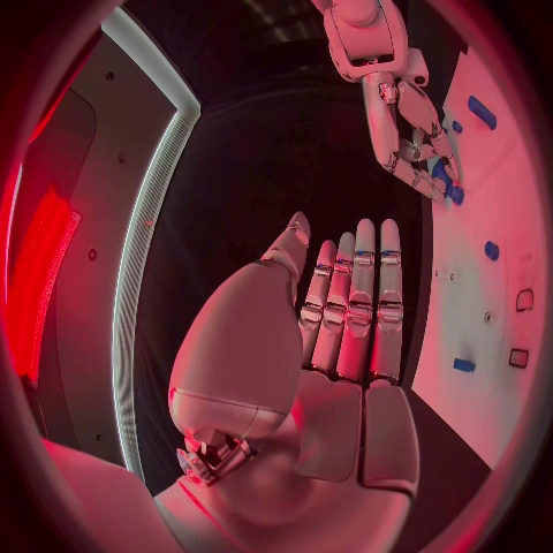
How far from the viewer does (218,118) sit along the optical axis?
1043mm

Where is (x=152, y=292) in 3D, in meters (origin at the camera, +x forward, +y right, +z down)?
(0.930, -0.915, 0.087)

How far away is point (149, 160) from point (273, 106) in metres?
1.128

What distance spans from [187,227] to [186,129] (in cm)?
106.5

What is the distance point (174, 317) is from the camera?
777 millimetres

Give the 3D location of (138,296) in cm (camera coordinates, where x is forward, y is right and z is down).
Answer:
(102.7, -119.2, 13.4)

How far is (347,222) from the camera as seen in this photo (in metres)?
0.498

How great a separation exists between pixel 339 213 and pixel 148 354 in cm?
135.4

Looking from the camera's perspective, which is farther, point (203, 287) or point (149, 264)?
point (149, 264)

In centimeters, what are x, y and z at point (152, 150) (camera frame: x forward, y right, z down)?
(96.7, -113.3, -91.3)

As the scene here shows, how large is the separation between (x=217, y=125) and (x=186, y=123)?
525mm

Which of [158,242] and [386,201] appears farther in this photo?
[158,242]

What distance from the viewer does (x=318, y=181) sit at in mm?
572

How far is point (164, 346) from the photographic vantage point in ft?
2.568

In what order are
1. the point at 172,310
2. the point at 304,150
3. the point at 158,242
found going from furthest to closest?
the point at 158,242 > the point at 172,310 > the point at 304,150

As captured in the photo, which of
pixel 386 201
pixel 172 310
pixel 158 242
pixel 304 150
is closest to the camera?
pixel 386 201

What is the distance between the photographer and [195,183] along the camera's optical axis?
3.057 feet

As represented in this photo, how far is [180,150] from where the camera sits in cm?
116.8

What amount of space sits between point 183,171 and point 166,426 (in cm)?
151.6

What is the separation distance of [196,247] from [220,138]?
0.685 metres

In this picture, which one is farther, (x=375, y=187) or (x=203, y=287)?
(x=203, y=287)

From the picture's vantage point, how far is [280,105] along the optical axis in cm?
76.4

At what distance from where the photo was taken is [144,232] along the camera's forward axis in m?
1.034
